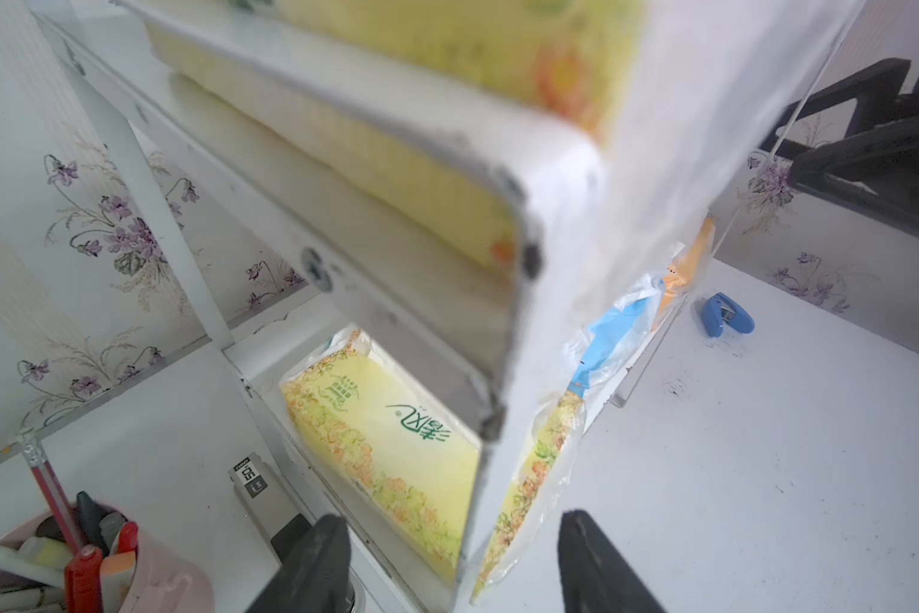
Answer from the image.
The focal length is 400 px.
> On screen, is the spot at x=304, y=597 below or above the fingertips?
Below
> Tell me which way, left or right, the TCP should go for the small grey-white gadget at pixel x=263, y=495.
Left
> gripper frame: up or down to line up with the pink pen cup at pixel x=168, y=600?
Down
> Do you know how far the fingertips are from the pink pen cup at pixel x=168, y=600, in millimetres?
242 millimetres
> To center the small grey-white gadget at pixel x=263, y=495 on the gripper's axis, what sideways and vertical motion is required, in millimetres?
Left by 151 millimetres, down by 180 millimetres
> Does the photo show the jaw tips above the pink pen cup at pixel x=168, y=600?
Yes
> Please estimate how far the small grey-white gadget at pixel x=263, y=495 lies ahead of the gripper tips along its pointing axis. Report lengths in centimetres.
15.5 centimetres
